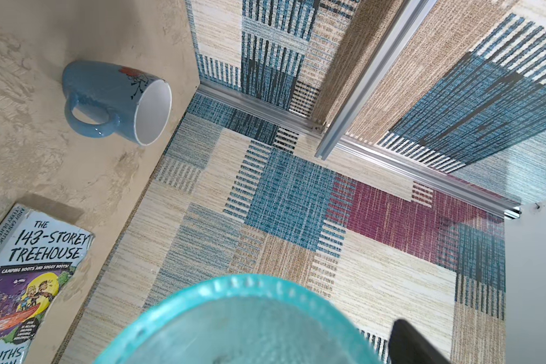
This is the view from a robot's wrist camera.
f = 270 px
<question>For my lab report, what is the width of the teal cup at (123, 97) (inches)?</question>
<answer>3.0 in</answer>
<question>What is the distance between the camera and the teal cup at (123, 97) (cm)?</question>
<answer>30.3 cm</answer>
